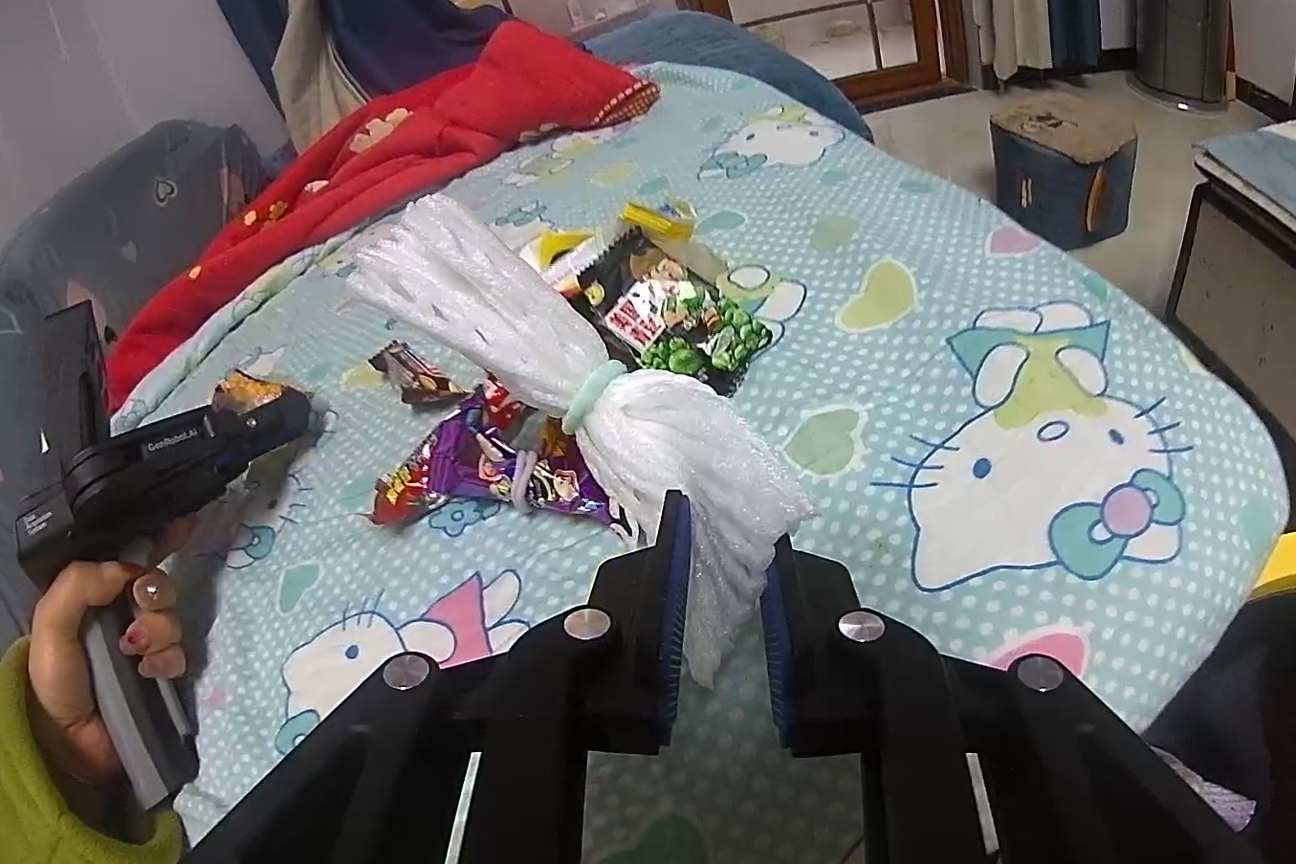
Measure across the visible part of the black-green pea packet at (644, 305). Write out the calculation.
Actual span: about 7.5 cm
Edge pixels: (590, 264), (742, 378)
Apparent span = sqrt((742 - 590)^2 + (378 - 264)^2) = 190 px
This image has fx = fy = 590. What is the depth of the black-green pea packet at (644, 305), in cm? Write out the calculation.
Depth = focal length * actual span / apparent span = 590 * 7.5 / 190 = 23.3 cm
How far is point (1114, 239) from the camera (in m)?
1.050
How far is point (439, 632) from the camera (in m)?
0.164
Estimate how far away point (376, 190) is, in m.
0.479
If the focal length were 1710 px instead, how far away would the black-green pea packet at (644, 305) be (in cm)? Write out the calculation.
Depth = focal length * actual span / apparent span = 1710 * 7.5 / 190 = 67.5 cm
